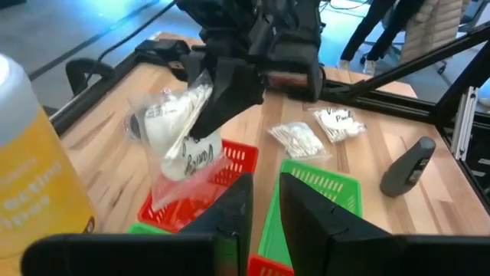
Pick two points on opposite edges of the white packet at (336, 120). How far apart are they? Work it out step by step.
Real size ≈ 7.4 cm
Endpoints: (323, 130), (352, 110)
Size in pixels = sqrt((352 - 323)^2 + (130 - 110)^2) = 35 px
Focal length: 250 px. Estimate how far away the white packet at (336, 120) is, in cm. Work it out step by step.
Depth = focal length * real size / size in pixels = 250 * 7.4 / 35 = 52.9 cm
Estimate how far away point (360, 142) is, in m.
0.500
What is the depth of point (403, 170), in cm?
36.6
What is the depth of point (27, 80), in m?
0.177
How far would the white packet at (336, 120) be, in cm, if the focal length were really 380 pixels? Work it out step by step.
Depth = focal length * real size / size in pixels = 380 * 7.4 / 35 = 80.3 cm
